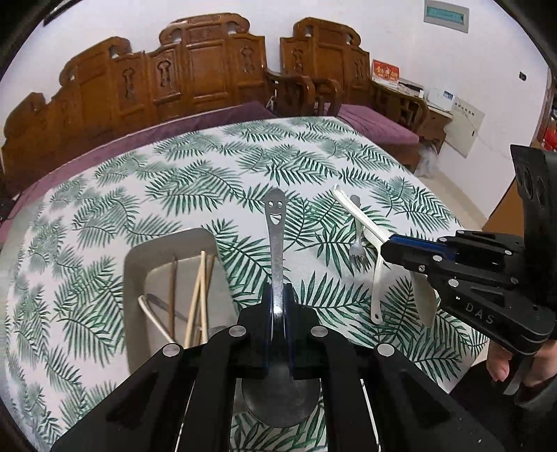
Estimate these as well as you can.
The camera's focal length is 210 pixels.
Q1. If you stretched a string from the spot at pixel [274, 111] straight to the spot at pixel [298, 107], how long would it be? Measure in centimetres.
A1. 28 centimeters

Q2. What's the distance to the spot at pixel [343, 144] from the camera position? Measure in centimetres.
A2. About 53 centimeters.

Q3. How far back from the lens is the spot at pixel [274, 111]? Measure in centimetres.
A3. I'd say 101 centimeters.

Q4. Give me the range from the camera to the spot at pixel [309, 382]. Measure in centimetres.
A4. The depth is 9 centimeters.

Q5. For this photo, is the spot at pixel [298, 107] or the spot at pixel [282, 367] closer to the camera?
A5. I'd say the spot at pixel [282, 367].

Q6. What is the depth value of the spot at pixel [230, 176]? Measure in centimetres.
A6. It's roughly 41 centimeters from the lens.

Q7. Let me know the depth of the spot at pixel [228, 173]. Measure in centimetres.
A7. It's roughly 42 centimeters from the lens.

